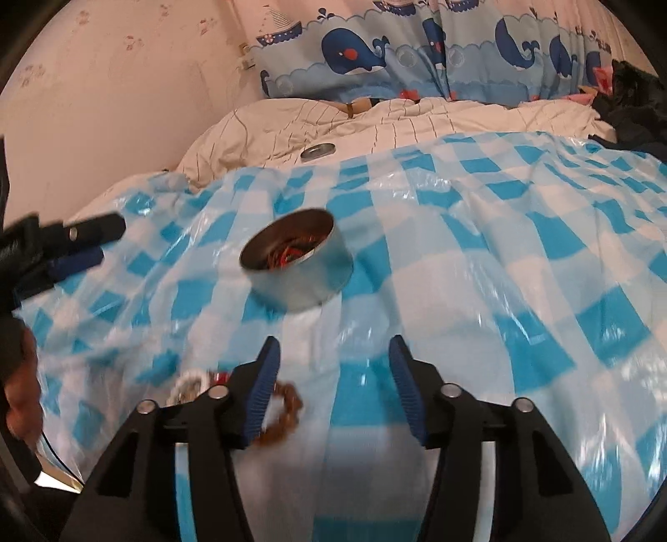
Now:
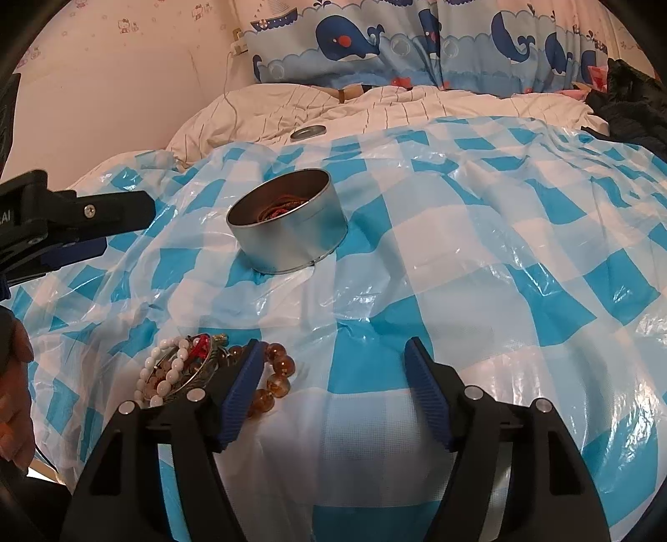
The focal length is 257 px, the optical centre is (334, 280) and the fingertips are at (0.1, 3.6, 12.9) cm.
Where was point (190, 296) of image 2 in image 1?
[209, 330]
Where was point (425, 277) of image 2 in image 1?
[419, 326]
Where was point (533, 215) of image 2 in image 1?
[531, 253]
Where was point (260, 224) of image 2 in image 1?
[271, 270]
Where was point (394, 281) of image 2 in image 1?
[392, 327]
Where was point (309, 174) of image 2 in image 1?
[316, 214]
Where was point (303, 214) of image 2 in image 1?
[310, 260]
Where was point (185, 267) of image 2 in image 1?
[202, 299]
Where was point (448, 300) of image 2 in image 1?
[438, 349]
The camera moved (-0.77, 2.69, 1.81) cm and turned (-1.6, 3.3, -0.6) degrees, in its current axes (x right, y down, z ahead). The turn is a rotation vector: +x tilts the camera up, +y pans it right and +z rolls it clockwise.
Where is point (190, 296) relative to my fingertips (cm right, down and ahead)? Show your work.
Match in image 1: (209, 330)
Lens distortion: too large to triangulate
Depth: about 20.7 cm
Right of the camera: about -13.1 cm
Down from the camera: about 1.5 cm
From the fingertips = (right, down, depth) - fingertips = (-13.1, 1.5, 20.7) - (0.1, 3.6, 12.9) = (-13.2, -2.1, 7.8) cm
Would closing now pinch that exact spot? no
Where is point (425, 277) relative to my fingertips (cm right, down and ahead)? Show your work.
Match in image 1: (419, 326)
Lens distortion: small
Corrected for the turn = (419, 326) rotated by (1.6, -3.3, 0.6) degrees = (402, 319)
Parallax in y = 319 - 277 = 42 px
Pixels from centre = 319 - 280 = 39 px
Depth = (focal length * move down - pixels from centre * move ahead) / parallax = (257 * 2.69 - 39 * 1.81) / 42 = (691.33 - 70.59) / 42 = 620.74 / 42 = 14.8 cm
Right of the camera: about 5.4 cm
Down from the camera: about -0.1 cm
From the fingertips = (right, down, depth) - fingertips = (5.4, -0.1, 14.8) - (0.1, 3.6, 12.9) = (5.3, -3.7, 1.9) cm
Would closing now pinch that exact spot? no
